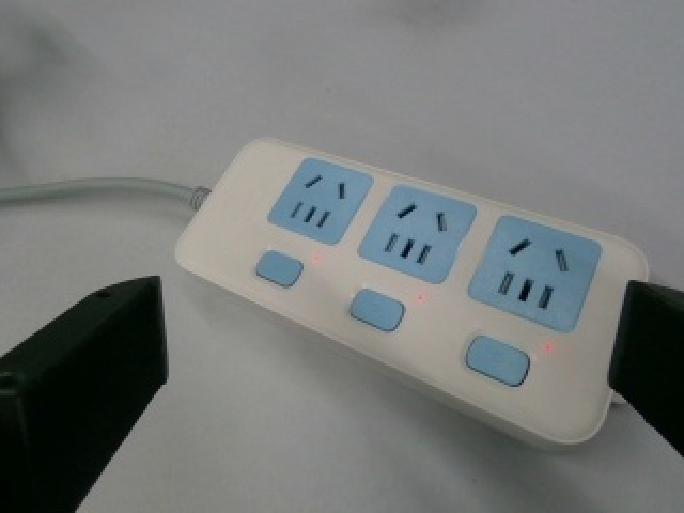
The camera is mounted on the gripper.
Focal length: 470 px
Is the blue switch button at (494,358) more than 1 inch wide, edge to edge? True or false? False
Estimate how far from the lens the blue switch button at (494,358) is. 143 millimetres
